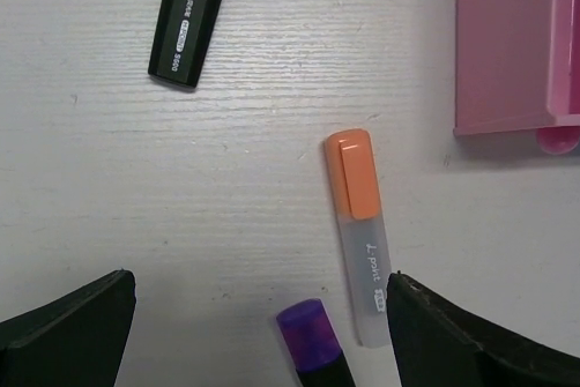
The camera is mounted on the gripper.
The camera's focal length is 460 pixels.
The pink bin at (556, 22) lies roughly 15.4cm from the fingertips.
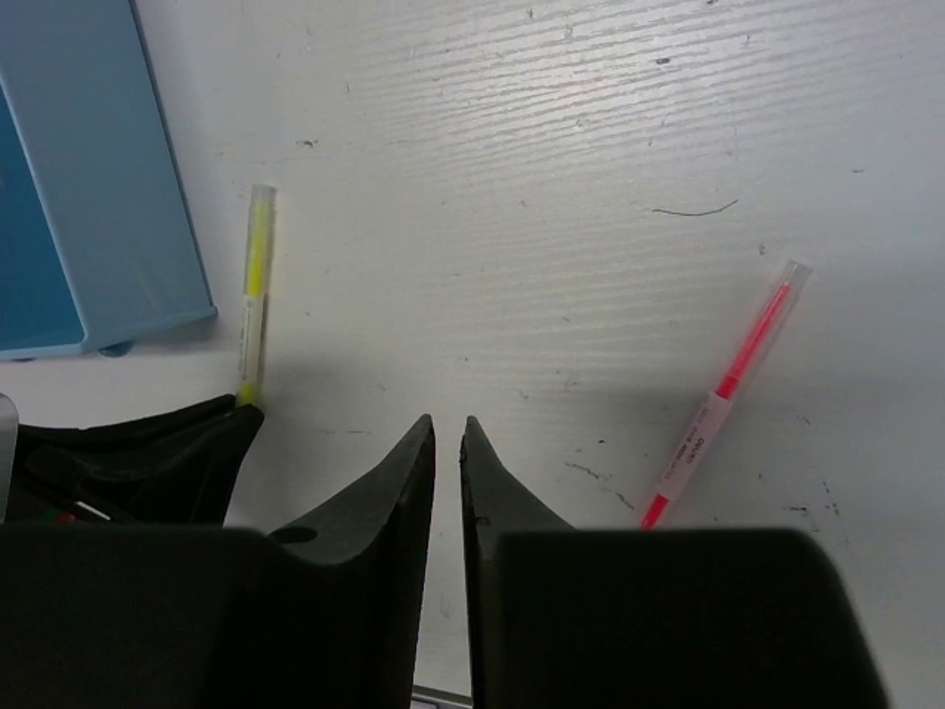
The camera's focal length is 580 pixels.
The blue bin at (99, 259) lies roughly 19.1cm from the fingertips.
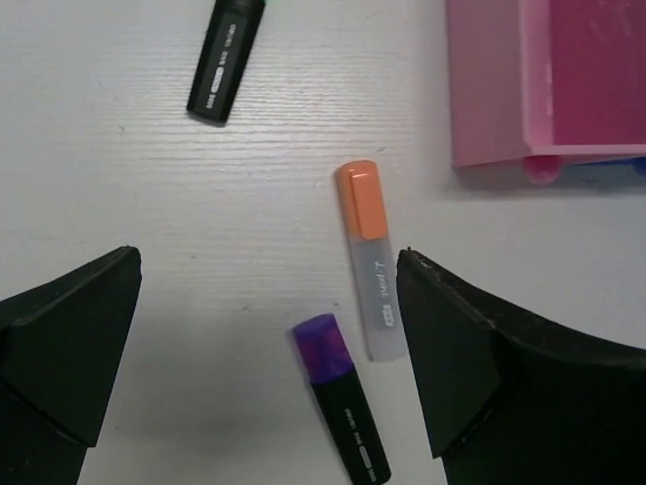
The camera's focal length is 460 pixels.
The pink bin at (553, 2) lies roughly 27.0cm from the fingertips.
